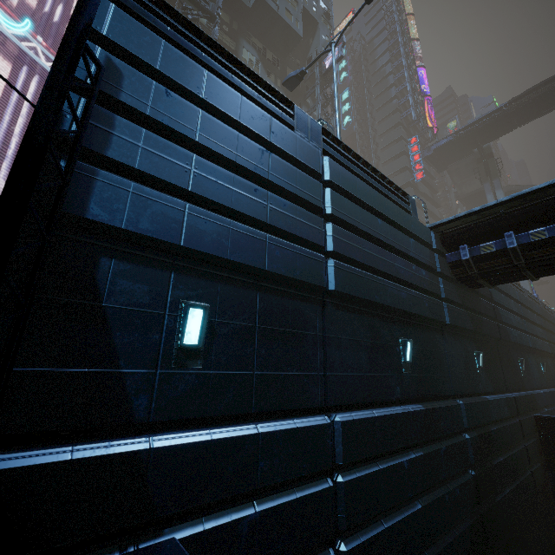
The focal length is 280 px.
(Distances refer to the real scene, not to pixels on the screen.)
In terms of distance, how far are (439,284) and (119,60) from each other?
1033 cm

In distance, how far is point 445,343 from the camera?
30.7ft

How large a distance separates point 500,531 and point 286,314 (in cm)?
1056

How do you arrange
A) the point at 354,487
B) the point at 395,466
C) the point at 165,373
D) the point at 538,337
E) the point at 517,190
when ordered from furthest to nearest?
the point at 517,190
the point at 538,337
the point at 395,466
the point at 354,487
the point at 165,373

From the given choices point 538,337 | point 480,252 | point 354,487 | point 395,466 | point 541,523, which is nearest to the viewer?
point 354,487

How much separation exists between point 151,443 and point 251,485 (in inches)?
61.0

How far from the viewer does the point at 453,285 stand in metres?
10.6

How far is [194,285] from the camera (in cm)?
415

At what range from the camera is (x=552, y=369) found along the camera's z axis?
20.2 meters

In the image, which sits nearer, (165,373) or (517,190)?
(165,373)

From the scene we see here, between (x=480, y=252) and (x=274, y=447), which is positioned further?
(x=480, y=252)

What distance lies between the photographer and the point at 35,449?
8.73ft

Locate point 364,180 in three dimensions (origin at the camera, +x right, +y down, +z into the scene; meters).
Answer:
(2.78, -3.09, 8.87)

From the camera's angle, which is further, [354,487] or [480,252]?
[480,252]

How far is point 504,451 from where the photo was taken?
405 inches

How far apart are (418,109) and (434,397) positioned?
175 feet

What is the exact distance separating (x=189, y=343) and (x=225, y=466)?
164 centimetres

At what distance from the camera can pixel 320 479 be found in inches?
182

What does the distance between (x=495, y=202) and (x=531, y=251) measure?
199 cm

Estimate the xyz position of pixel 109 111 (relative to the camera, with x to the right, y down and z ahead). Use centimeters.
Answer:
(-228, -226, 378)

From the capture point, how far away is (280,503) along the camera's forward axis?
3969mm

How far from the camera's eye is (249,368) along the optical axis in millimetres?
4406

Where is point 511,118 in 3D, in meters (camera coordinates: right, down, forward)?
(33.06, -22.51, 39.25)
